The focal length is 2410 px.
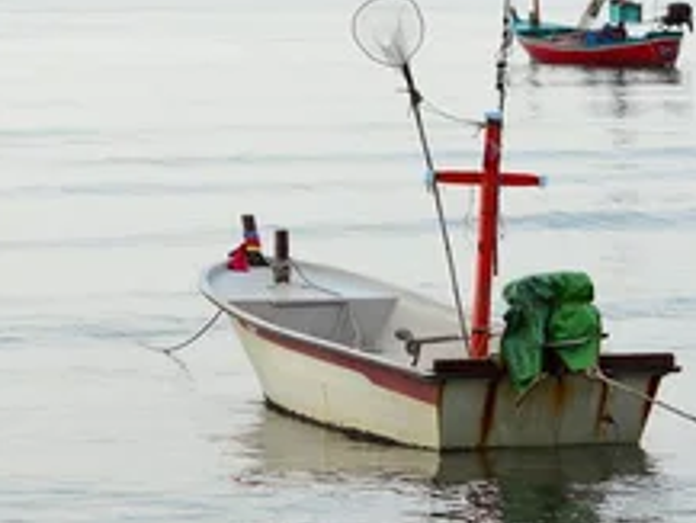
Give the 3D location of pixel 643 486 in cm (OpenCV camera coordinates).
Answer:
(257, 196, 2145)

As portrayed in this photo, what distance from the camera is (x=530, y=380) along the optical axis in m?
20.9

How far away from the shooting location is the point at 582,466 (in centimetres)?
2163

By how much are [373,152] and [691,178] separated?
32.0 ft

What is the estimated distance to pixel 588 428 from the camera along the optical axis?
2171cm

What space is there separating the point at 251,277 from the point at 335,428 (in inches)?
115

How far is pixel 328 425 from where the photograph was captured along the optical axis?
23.0 metres

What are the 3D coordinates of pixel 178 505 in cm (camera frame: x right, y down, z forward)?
(-146, 210, 2077)

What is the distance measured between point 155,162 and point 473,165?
7300 millimetres

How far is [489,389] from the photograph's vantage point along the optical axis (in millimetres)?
21142

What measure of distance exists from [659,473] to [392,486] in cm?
260

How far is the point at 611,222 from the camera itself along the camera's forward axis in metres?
43.4

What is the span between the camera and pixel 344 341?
24.2m

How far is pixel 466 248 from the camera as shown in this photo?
127 ft

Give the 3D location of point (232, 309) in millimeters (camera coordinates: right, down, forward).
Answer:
(-1139, 475, 23773)

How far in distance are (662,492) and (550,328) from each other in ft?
6.21

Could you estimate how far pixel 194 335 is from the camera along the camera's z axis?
2988cm
